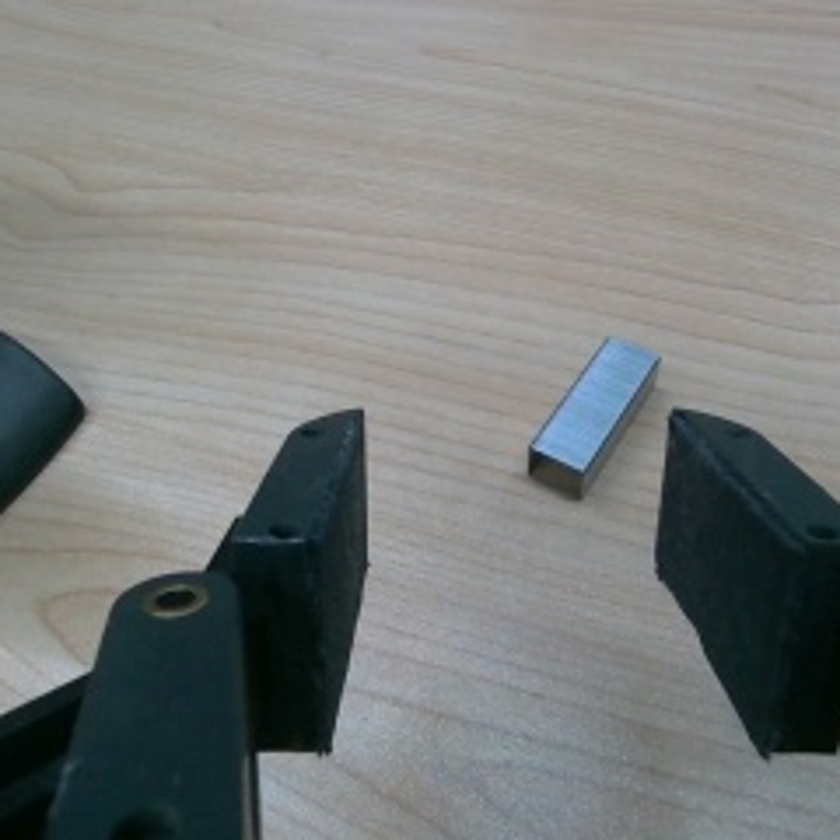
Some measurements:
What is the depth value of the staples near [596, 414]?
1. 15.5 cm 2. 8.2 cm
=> 1. 15.5 cm
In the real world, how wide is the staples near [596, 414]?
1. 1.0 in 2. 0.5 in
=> 2. 0.5 in
